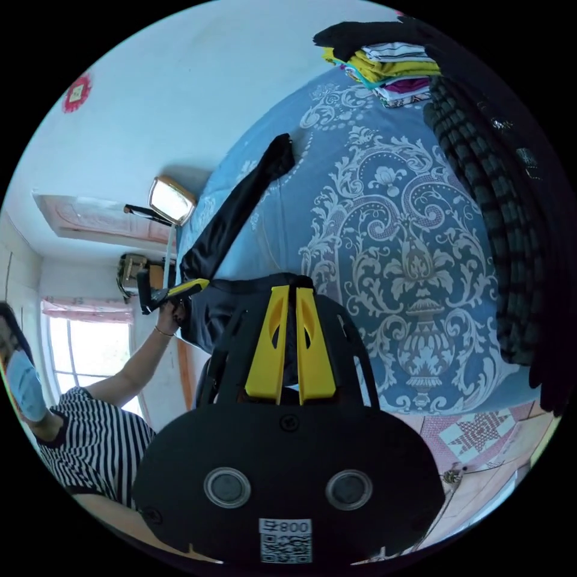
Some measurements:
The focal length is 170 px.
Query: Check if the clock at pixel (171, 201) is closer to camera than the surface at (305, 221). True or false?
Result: False
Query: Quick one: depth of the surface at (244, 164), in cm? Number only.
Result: 46.6
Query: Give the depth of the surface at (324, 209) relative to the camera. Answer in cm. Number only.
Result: 24.7
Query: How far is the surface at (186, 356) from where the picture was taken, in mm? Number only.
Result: 2629
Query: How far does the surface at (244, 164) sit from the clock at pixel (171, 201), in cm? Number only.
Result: 70.3
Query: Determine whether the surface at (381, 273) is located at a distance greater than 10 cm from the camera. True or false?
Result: True
